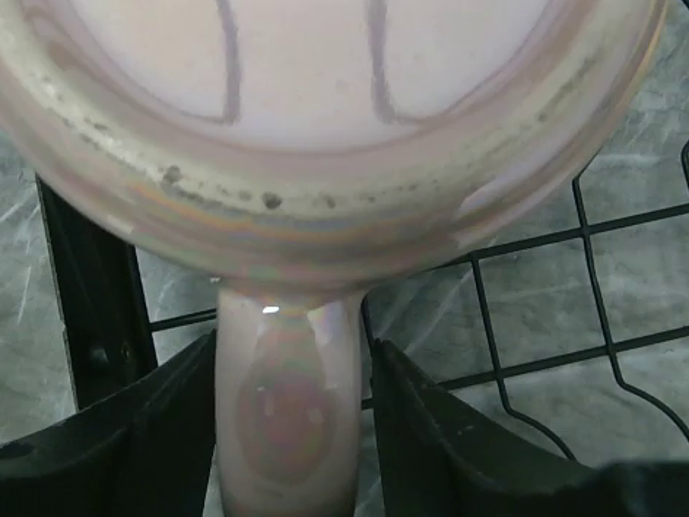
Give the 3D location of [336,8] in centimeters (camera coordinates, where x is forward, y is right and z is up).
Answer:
(8.8, -0.1, 3.8)

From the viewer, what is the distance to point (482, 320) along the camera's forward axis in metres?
0.20

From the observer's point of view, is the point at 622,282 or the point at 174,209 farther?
the point at 622,282

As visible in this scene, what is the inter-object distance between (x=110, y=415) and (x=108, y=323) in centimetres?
4.7

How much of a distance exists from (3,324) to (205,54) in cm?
15.5

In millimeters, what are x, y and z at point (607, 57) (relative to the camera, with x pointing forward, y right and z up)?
(89, 40, 30)

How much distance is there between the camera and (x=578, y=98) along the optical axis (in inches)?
3.43

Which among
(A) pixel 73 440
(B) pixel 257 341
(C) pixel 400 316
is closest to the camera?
(A) pixel 73 440

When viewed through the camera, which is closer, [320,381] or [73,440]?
[73,440]

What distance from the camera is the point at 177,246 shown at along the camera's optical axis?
3.40 inches

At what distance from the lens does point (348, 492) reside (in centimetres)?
10.6

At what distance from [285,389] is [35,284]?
0.444ft

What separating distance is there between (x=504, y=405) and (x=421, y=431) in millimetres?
120

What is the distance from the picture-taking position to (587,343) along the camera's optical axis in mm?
200

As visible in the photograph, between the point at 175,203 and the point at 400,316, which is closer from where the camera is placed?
the point at 175,203

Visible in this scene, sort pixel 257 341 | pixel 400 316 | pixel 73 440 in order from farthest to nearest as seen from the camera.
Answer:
pixel 400 316, pixel 257 341, pixel 73 440

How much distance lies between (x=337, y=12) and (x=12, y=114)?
52 millimetres

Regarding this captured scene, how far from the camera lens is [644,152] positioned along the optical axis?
20.7 cm

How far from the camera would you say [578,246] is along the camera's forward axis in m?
0.20

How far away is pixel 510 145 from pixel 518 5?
2.5 cm

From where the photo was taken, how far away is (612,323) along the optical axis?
7.92 inches

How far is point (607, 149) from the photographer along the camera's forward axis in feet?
0.68

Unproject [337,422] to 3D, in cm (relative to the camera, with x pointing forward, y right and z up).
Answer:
(10.4, -0.1, -3.0)
